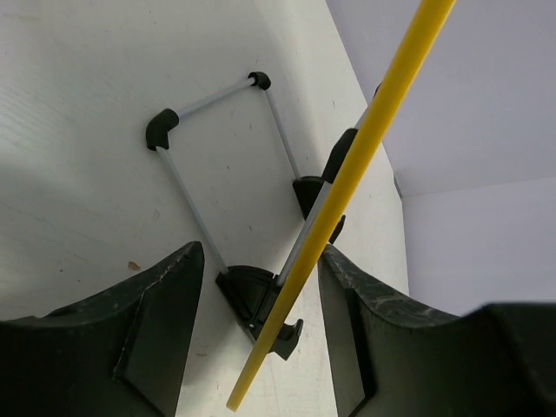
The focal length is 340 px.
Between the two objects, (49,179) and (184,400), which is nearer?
(49,179)

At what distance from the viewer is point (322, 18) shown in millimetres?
501

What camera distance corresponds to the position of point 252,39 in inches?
11.60

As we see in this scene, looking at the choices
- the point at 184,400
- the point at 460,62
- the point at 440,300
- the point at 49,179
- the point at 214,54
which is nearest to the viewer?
the point at 49,179

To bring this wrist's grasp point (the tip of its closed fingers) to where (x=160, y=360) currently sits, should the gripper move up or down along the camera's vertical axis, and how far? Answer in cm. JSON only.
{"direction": "down", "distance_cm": 2.6}

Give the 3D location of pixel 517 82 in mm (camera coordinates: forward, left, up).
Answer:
(638, -465, 245)

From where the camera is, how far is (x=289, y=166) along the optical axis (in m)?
0.33

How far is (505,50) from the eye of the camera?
0.58 meters

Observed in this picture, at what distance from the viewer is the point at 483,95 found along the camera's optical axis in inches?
26.54

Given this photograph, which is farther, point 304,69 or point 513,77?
point 513,77

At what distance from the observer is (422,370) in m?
0.05

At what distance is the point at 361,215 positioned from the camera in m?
0.56

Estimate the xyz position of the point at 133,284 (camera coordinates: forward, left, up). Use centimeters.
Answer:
(9.7, 3.9, -2.1)

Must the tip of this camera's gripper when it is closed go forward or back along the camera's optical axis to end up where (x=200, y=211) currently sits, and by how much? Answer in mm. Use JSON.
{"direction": "forward", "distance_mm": 55}

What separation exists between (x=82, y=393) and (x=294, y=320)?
0.25 meters

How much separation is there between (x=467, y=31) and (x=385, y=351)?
2.190ft

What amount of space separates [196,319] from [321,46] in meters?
0.42

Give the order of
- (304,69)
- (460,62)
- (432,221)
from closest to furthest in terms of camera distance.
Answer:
1. (304,69)
2. (460,62)
3. (432,221)

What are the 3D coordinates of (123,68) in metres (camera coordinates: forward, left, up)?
(0.167, 0.073, 0.071)

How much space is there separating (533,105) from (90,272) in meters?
0.85

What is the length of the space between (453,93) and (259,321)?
669 mm

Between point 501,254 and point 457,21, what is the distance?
0.61 metres

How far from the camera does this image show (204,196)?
210mm

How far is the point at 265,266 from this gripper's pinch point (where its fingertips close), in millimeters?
117

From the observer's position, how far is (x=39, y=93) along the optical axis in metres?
0.13

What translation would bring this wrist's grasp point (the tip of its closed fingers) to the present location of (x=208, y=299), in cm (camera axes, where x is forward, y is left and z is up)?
(5.1, 3.2, -3.5)
